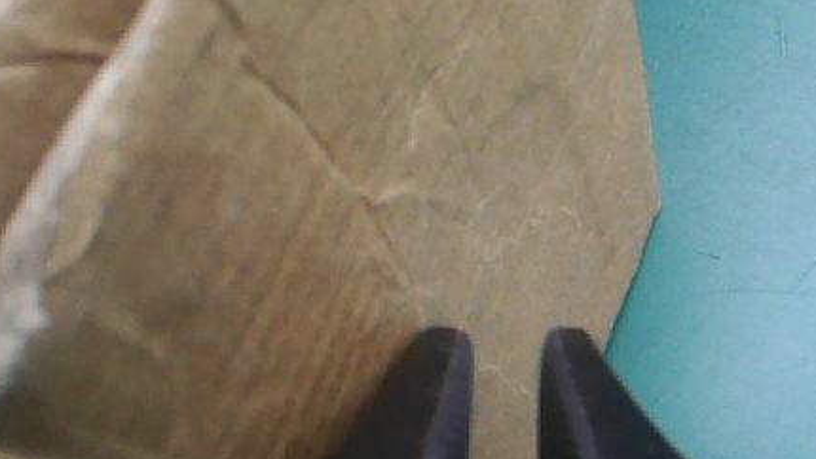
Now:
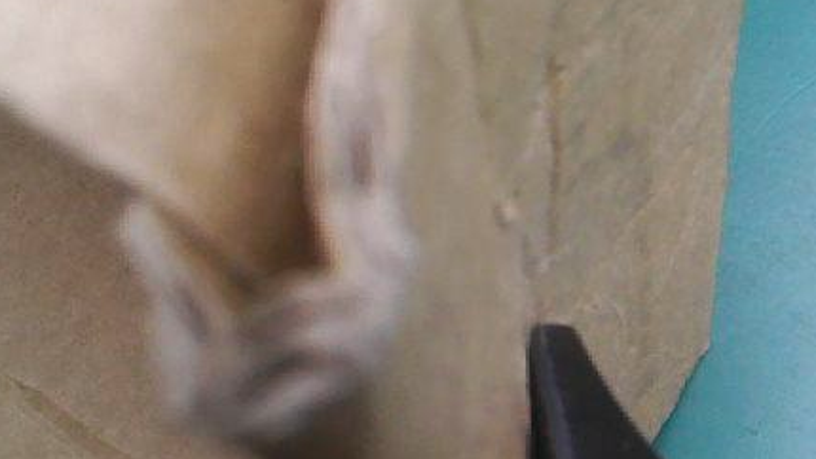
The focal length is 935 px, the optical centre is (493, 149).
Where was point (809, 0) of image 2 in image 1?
out of view
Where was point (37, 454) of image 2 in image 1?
hidden
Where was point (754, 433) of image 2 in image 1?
[717, 258]
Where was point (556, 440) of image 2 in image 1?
on the gripper
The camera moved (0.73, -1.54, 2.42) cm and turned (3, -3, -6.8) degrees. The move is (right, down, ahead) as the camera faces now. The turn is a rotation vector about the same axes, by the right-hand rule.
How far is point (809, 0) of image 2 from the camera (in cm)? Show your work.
In image 1: out of view, so can't triangulate
Depth ≈ 24.8 cm
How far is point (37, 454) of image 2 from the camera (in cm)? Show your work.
In image 1: hidden, so can't triangulate
Depth ≈ 23.4 cm
